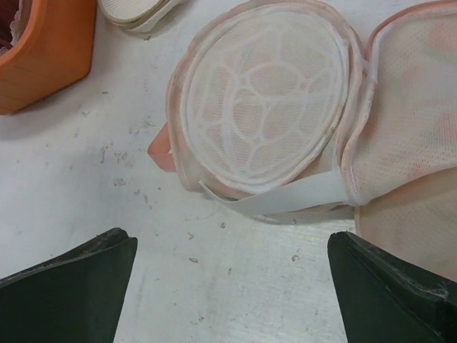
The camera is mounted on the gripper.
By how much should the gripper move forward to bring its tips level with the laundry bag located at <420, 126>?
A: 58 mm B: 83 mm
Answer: B
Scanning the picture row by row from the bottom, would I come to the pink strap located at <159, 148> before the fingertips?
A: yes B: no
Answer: B
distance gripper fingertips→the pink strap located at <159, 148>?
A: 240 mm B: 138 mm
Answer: A
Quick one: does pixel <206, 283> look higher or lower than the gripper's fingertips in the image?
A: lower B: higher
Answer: A
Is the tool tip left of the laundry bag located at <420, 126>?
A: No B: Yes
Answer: B
